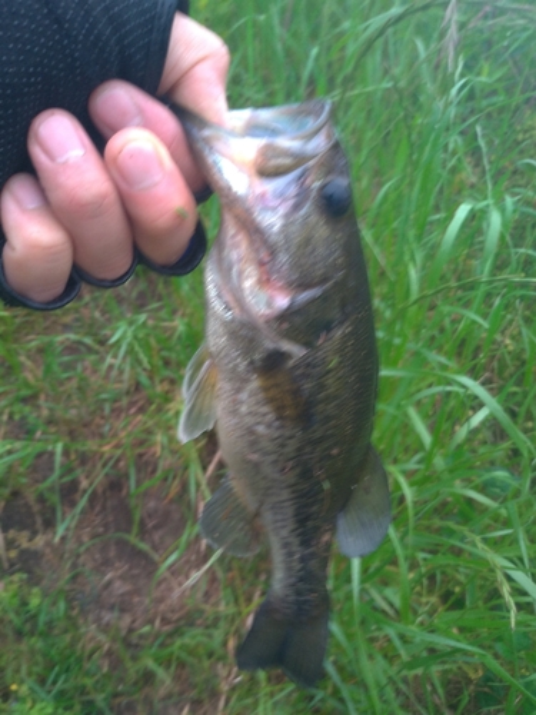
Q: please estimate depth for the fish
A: 359 millimeters.
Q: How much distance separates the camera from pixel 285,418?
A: 367 millimeters.
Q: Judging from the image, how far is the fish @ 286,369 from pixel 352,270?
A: roughly 46 millimeters
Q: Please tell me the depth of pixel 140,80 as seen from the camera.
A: It's about 332 millimeters away.
